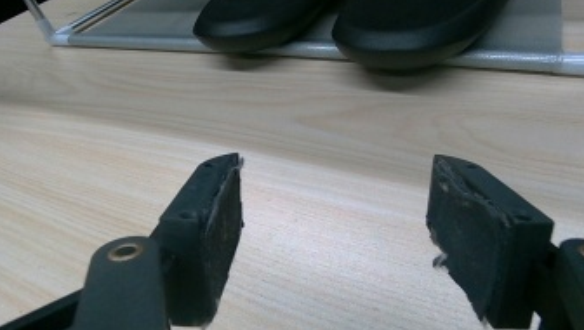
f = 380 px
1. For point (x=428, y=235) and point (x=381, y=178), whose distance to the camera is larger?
Point (x=381, y=178).
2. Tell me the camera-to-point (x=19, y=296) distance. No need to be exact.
About 0.17 metres.
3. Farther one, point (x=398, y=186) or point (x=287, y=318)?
Point (x=398, y=186).
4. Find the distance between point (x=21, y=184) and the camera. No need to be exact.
About 0.23 metres.
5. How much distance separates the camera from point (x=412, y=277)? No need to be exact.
About 0.14 metres.
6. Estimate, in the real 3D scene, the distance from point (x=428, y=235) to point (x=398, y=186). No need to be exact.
About 0.03 metres.
